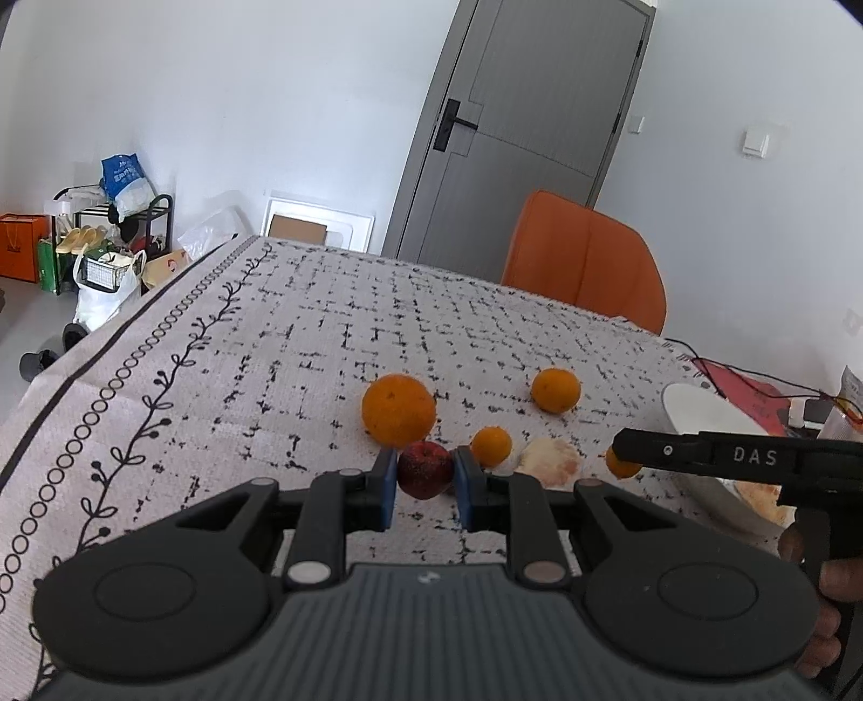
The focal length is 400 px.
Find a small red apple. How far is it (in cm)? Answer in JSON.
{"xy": [426, 471], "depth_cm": 12.9}
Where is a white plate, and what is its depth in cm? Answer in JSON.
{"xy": [693, 410], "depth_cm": 34.0}
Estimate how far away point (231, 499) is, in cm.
8.3
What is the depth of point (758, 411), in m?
0.506
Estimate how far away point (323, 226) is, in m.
1.573
